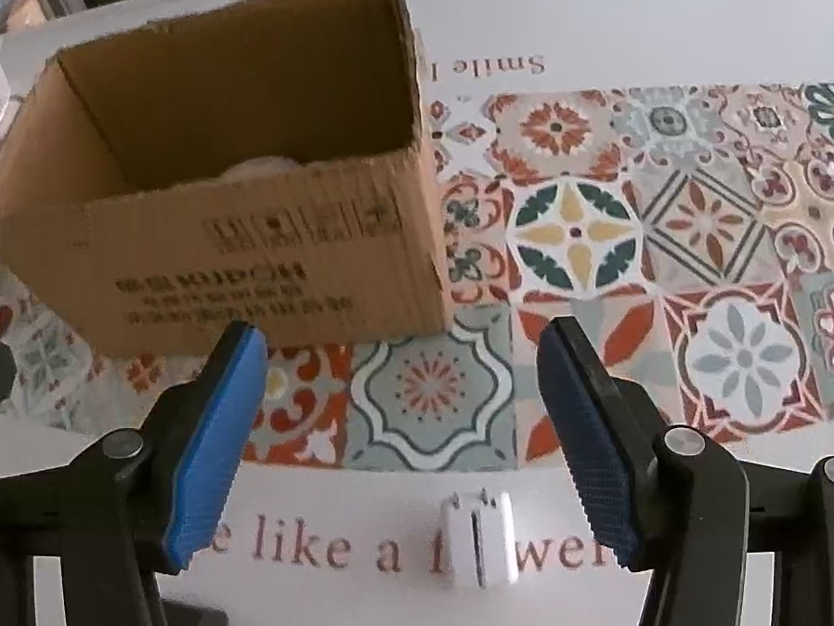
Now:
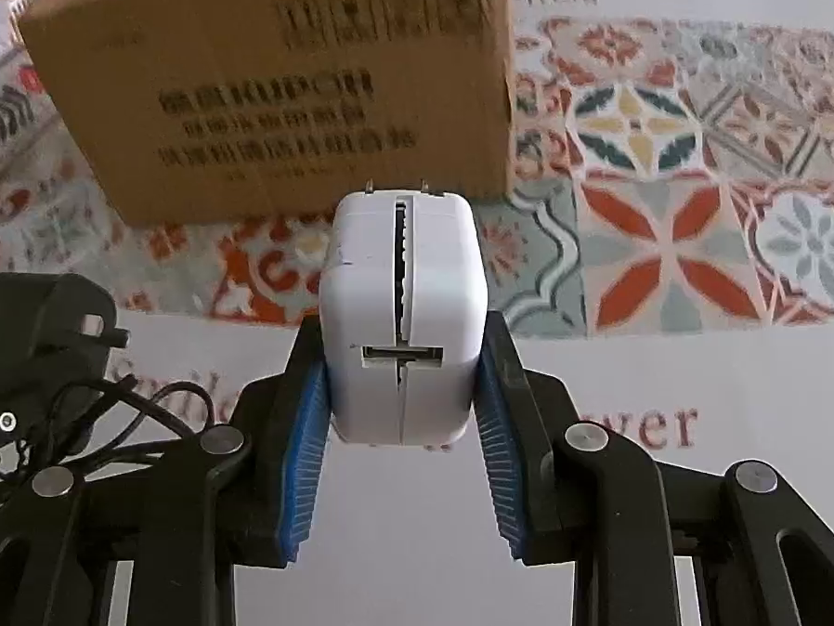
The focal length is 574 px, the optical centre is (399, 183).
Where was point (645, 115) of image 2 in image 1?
[587, 219]
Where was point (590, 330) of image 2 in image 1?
[520, 463]
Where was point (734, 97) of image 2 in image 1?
[679, 187]
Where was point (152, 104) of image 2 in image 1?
[109, 286]
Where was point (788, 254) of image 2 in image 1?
[716, 372]
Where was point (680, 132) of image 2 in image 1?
[620, 237]
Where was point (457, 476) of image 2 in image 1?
[406, 593]
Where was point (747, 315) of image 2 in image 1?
hidden
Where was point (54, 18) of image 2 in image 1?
[2, 225]
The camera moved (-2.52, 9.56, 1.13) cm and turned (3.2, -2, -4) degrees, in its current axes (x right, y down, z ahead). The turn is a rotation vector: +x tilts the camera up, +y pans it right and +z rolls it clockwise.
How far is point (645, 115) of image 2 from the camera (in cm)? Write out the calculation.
In image 1: (587, 219)
Lens distortion: too large to triangulate
Depth by eye ≈ 34.2 cm
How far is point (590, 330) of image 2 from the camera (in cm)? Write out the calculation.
In image 1: (520, 463)
Lens distortion: too large to triangulate
Depth by eye ≈ 24.1 cm
